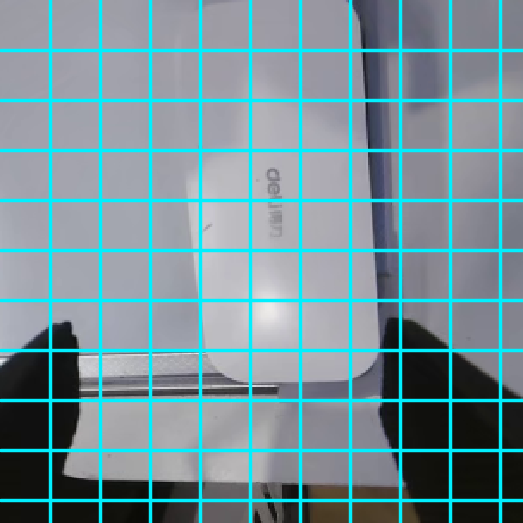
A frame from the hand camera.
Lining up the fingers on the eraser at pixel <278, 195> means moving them 1.8 cm to the right and 1.4 cm up.
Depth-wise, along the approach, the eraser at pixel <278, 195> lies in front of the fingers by 6.8 cm.
